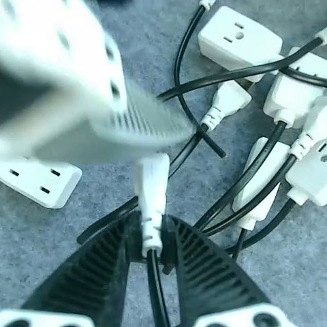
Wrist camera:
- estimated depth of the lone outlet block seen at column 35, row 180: 0.195 meters
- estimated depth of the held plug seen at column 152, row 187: 0.127 meters
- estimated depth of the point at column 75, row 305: 0.081 meters
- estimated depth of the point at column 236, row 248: 0.201 meters
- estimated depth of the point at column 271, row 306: 0.078 meters
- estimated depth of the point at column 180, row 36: 0.226 meters
